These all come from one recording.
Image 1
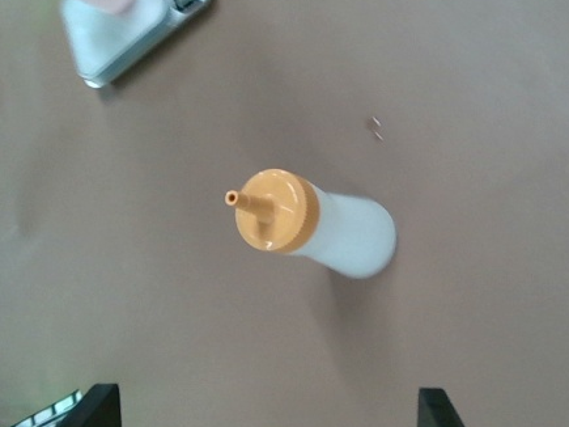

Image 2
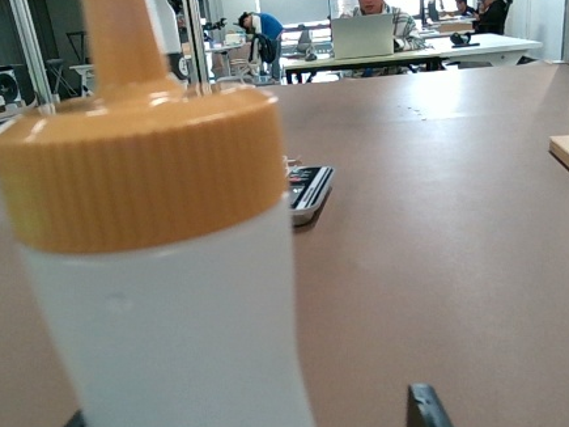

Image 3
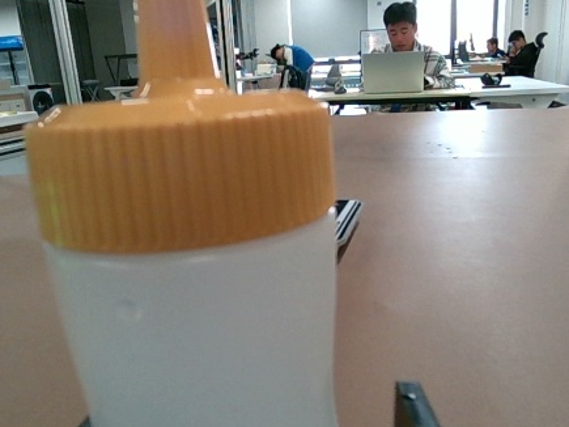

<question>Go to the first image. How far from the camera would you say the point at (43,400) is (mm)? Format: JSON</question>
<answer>{"estimate_mm": 630}</answer>
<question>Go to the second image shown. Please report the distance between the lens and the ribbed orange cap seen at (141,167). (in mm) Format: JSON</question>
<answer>{"estimate_mm": 73}</answer>
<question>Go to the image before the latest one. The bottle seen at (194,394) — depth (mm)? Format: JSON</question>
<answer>{"estimate_mm": 89}</answer>
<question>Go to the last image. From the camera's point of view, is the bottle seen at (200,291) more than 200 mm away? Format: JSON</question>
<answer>{"estimate": false}</answer>
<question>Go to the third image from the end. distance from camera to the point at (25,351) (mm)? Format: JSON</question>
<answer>{"estimate_mm": 660}</answer>
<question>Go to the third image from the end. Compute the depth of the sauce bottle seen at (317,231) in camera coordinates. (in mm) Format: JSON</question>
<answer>{"estimate_mm": 327}</answer>
